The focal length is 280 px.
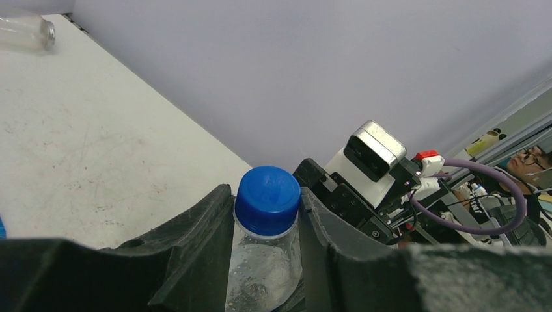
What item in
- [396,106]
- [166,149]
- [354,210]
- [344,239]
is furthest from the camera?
[396,106]

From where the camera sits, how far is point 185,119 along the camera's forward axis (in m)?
0.747

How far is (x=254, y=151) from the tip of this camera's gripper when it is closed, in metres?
0.689

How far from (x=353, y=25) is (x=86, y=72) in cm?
60.9

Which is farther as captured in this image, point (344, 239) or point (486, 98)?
point (486, 98)

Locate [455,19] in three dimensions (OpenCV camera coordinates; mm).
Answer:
(384, -298, 590)

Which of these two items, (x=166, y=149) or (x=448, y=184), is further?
(x=448, y=184)

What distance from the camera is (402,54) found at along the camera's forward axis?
2.092 ft

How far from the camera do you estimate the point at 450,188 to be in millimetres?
693

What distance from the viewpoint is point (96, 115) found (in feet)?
1.897

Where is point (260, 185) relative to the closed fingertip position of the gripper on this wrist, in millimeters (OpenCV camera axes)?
(-1, -5, -23)

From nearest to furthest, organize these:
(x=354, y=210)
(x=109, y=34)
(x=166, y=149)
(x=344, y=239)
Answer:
(x=344, y=239), (x=354, y=210), (x=166, y=149), (x=109, y=34)

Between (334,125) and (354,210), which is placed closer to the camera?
(354,210)

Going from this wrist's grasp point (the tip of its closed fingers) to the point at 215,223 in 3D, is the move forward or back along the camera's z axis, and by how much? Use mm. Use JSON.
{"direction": "back", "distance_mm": 50}

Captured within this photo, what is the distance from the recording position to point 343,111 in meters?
0.717

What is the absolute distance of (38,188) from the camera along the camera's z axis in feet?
1.407

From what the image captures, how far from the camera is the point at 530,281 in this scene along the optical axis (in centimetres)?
3.0

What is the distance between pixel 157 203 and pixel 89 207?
114 mm

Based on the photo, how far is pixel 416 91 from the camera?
67.4 cm

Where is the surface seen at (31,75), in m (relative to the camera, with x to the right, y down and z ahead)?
(-0.472, -0.163, 0.540)

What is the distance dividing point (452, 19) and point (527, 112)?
0.286 m

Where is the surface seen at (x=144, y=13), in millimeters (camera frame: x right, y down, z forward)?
(-328, -369, 703)

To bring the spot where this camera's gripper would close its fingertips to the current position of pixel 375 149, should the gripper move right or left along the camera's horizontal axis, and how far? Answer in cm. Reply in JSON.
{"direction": "right", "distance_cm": 8.6}

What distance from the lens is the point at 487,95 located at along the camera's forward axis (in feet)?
2.151

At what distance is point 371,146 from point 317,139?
1.792 feet

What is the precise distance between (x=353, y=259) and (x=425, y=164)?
0.750ft

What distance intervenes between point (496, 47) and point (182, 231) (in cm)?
77.0
